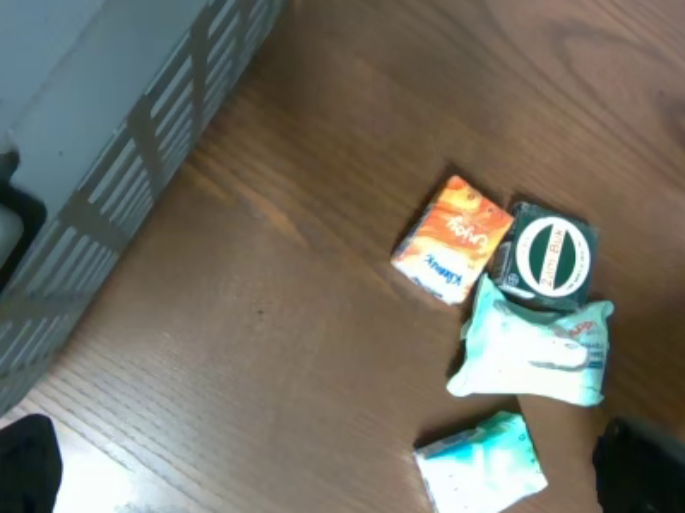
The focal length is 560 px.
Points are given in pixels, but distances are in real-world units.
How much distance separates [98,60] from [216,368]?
281 mm

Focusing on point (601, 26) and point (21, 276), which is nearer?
point (21, 276)

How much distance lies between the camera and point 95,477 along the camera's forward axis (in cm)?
33.9

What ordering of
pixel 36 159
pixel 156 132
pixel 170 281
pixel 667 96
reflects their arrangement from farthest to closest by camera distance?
pixel 667 96 → pixel 170 281 → pixel 156 132 → pixel 36 159

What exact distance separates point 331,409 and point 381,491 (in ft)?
0.211

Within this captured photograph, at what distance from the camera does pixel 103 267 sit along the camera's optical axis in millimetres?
294

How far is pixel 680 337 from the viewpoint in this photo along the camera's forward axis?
0.434m

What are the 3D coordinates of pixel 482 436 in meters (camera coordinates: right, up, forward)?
(0.090, -0.117, 0.365)

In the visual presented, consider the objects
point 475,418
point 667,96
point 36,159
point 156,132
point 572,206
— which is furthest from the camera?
point 667,96

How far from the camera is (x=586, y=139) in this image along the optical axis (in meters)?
0.438

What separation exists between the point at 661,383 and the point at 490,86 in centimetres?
26.0

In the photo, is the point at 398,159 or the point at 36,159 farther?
the point at 398,159

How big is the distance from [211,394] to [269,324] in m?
0.059

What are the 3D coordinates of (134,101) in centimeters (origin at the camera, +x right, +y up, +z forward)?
(-4.2, 3.1, 10.9)

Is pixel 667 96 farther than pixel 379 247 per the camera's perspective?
Yes

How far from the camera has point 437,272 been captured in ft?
1.215

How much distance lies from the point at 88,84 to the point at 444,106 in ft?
1.130

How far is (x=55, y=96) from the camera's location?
104 mm

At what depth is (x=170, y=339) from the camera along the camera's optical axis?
35.8 cm

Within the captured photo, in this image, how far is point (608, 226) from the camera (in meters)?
0.433

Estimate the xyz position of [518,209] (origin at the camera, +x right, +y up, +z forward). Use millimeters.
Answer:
(123, 33, 397)

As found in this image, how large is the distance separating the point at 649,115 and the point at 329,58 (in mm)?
263

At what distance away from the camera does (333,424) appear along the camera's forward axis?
37.3 cm
